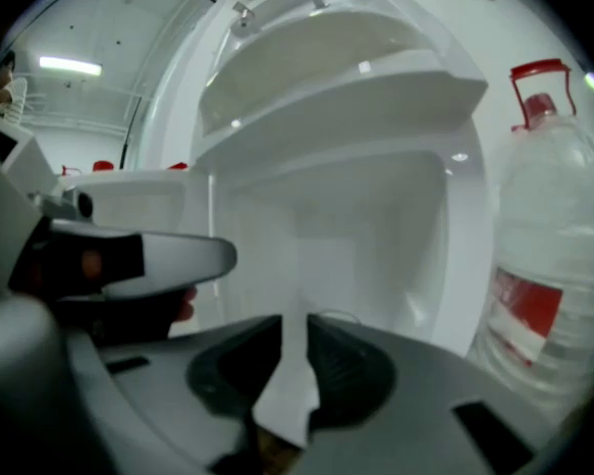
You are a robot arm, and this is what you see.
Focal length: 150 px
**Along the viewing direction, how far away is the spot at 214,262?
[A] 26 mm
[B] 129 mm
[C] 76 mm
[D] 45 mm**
[C] 76 mm

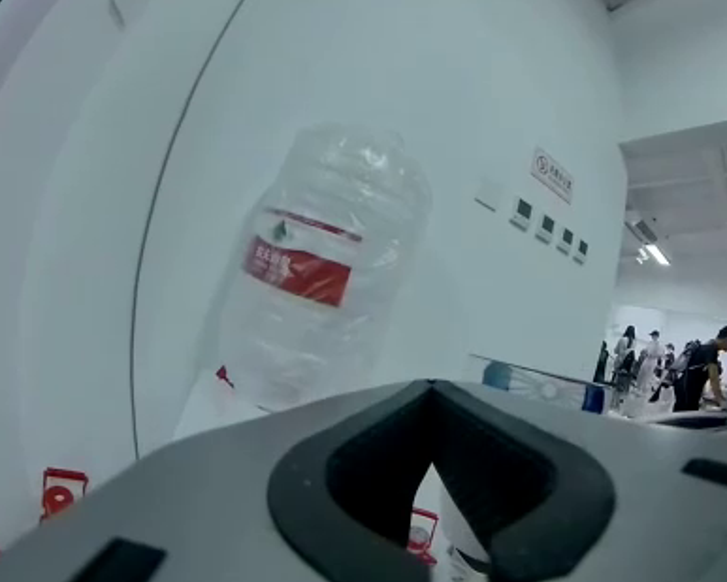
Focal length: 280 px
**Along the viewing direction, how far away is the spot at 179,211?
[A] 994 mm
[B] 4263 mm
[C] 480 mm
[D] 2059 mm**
[C] 480 mm

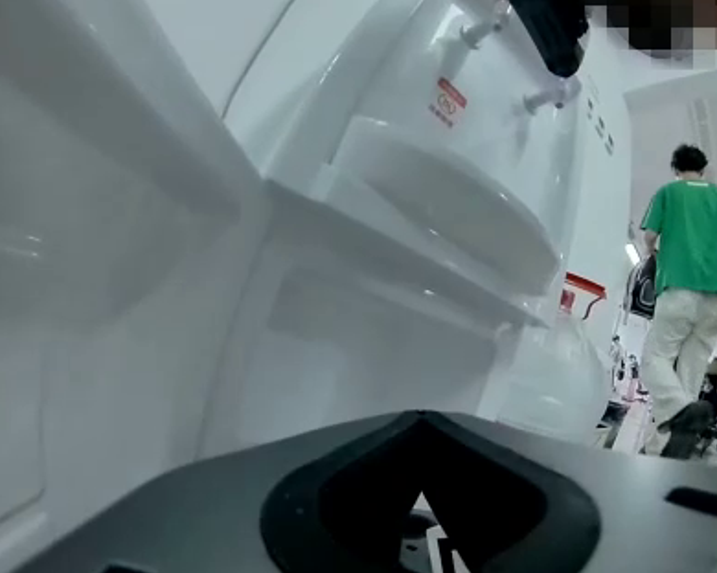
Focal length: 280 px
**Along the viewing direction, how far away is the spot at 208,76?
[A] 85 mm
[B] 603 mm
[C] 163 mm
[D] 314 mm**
[D] 314 mm

